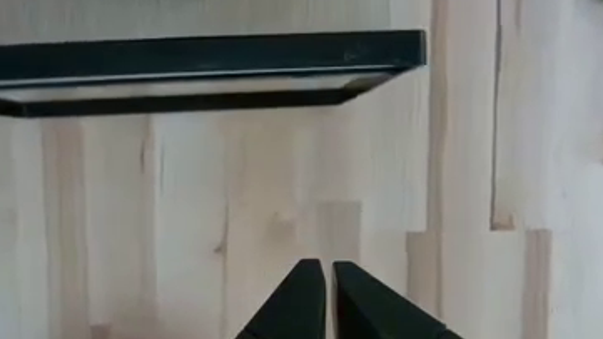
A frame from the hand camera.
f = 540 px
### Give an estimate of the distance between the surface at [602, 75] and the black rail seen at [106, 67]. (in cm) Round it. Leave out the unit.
33

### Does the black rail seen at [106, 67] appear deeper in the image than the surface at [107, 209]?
no

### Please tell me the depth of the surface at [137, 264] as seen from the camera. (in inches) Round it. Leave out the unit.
14

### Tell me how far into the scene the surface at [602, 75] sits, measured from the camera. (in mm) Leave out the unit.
368

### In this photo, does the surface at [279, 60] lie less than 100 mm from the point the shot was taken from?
no

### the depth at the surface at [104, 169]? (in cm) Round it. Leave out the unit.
34

